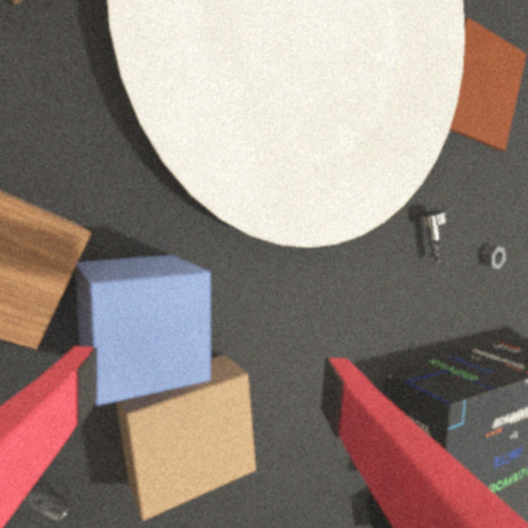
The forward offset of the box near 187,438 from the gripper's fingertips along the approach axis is 0.09 m.
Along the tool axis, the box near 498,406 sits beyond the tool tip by 0.18 m.
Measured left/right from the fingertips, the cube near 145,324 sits 0.03 m left.
